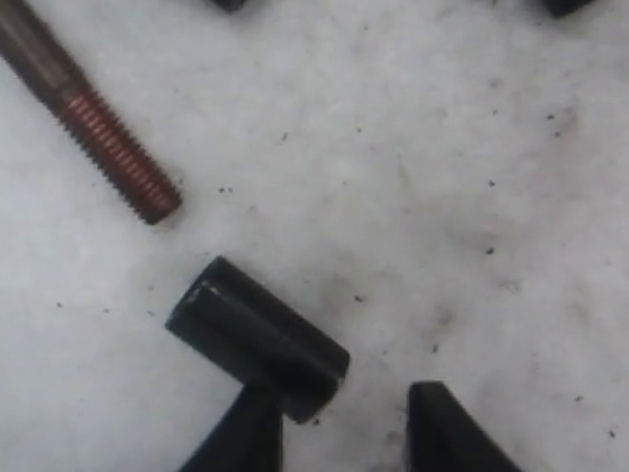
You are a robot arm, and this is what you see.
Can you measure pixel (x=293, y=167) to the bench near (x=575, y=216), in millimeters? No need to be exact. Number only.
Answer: 58
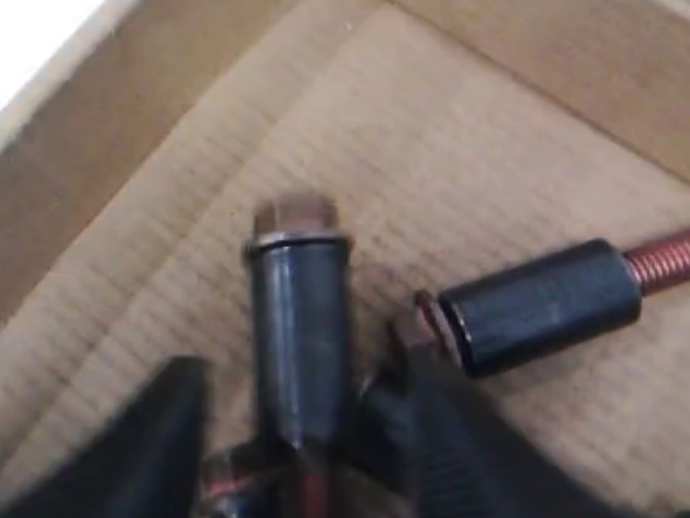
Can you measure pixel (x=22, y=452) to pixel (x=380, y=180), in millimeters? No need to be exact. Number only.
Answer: 94
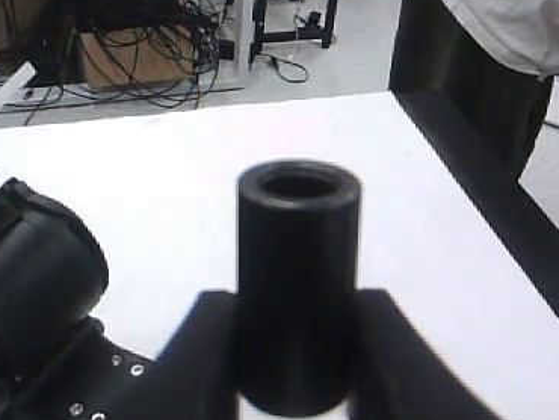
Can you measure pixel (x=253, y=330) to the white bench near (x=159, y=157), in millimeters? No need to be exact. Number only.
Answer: 704
